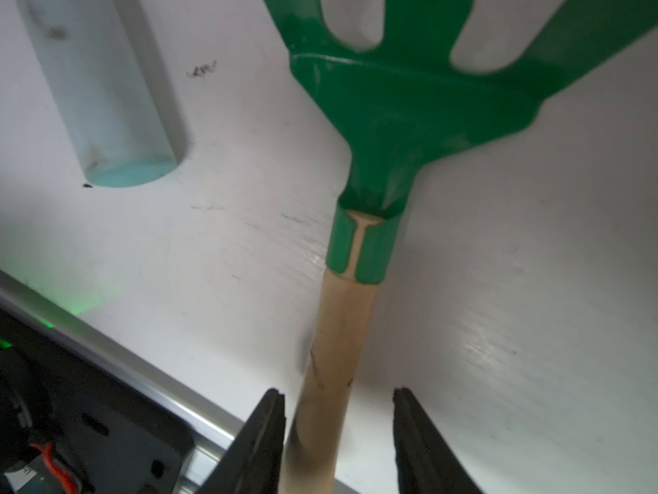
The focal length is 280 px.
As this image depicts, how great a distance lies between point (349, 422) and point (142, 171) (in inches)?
4.46

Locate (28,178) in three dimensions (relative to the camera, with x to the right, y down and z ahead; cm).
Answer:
(-12.6, -2.7, 11.8)

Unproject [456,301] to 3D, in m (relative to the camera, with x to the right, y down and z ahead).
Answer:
(0.042, 0.017, 0.092)

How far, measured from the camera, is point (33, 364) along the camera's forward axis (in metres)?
0.127

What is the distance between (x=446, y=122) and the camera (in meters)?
0.076

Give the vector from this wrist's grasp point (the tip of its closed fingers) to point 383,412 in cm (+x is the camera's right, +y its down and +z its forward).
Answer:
(1.9, 1.0, 1.2)

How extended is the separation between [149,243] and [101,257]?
0.086 feet

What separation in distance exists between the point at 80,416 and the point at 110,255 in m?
0.071

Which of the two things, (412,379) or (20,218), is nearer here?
(412,379)

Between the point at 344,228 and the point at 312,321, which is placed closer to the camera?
the point at 344,228

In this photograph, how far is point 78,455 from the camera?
13.3 centimetres

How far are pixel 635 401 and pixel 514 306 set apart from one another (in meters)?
0.048

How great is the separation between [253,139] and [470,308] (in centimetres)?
8.9

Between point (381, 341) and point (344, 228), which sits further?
point (381, 341)

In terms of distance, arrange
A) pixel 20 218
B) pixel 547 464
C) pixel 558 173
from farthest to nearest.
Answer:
pixel 20 218
pixel 547 464
pixel 558 173

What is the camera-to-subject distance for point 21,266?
131mm

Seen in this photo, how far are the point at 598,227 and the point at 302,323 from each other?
98 millimetres

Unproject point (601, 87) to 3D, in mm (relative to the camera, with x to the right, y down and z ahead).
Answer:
(71, -39, 71)

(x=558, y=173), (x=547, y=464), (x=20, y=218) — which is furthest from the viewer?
(x=20, y=218)

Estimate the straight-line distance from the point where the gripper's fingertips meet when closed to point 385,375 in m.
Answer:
0.022

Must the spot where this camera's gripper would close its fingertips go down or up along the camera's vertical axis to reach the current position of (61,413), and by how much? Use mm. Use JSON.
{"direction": "down", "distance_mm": 21}

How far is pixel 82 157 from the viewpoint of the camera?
84mm

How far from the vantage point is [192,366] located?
0.123m

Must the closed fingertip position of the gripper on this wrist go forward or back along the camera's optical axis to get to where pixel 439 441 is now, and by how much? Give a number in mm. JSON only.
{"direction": "back", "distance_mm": 25}

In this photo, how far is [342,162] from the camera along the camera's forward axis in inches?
3.52

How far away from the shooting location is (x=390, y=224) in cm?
8.0

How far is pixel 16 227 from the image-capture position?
12.5cm
